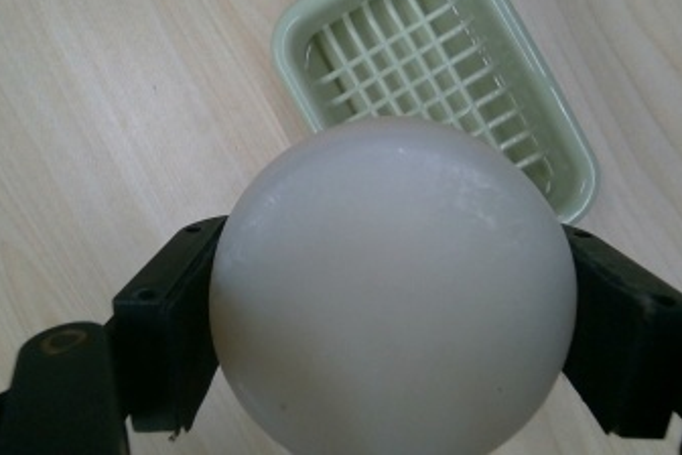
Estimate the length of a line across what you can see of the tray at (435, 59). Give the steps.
Real size ≈ 11.0 cm
Edge pixels: (289, 9), (571, 112)
Size in the image = √((571 − 289)² + (112 − 9)²) = 300 px
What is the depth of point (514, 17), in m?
0.155
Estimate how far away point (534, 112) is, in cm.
17.0
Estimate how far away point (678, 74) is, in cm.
17.9
